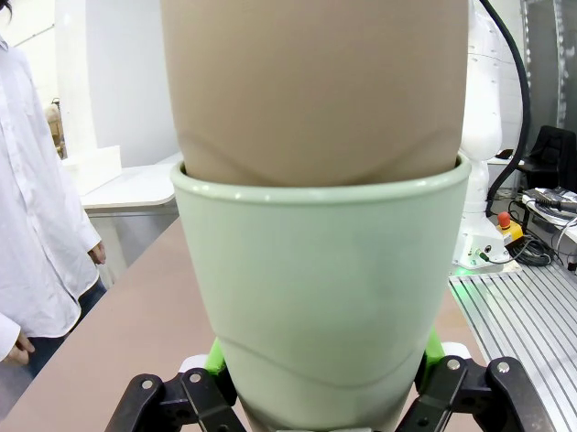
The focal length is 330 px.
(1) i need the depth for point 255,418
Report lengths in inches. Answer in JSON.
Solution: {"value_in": 4}
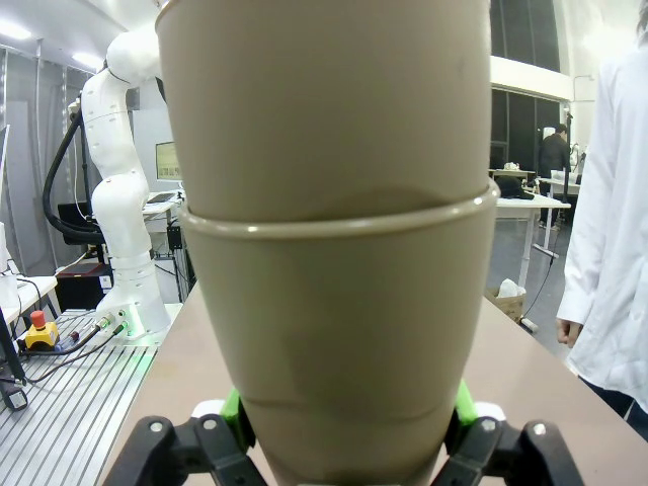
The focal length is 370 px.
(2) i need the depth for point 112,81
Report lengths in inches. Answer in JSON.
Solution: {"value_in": 27}
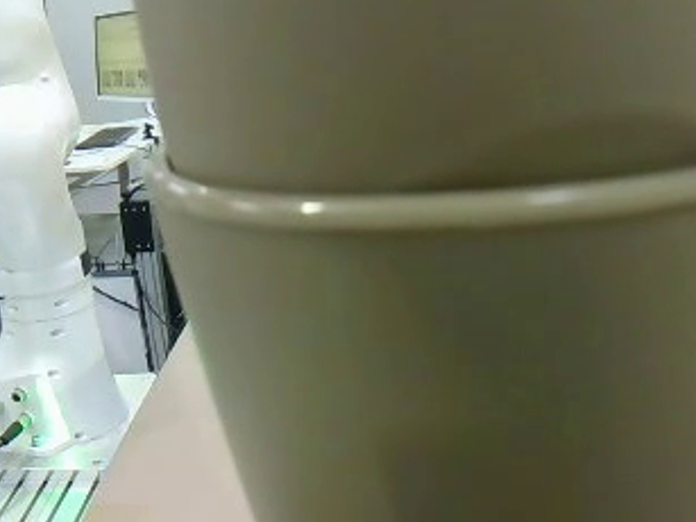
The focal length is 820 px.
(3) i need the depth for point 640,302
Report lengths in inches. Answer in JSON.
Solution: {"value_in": 2}
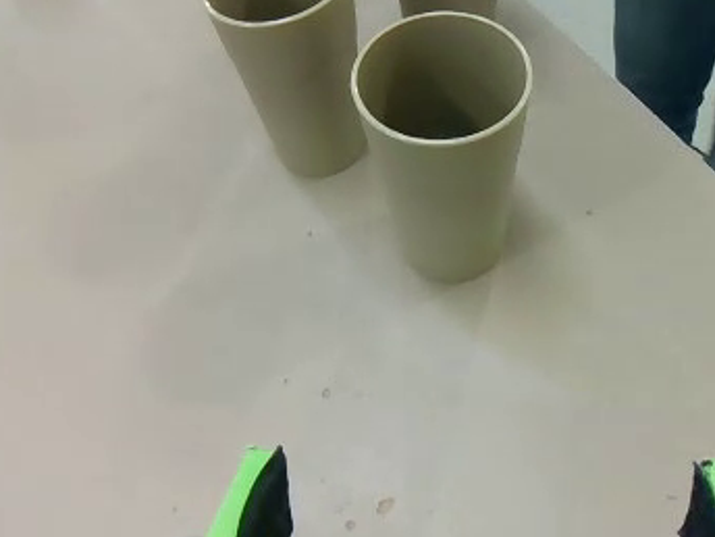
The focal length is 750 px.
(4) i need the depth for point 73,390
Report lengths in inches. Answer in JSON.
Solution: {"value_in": 19}
